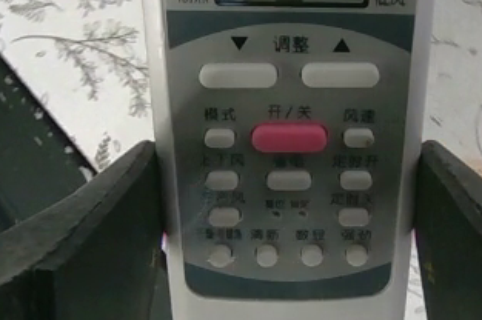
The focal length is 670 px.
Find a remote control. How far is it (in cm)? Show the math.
Pixel: (288, 3)
Edge pixels: (151, 72), (424, 72)
Size in the image = 424 − 151 = 273 px
Actual size ≈ 5.1 cm
Distance = focal length × actual size ÷ size in the image = 670 × 5.1 ÷ 273 = 12.5 cm
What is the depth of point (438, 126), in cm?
26.9
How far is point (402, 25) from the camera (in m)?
0.119
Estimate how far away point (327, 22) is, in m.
0.119
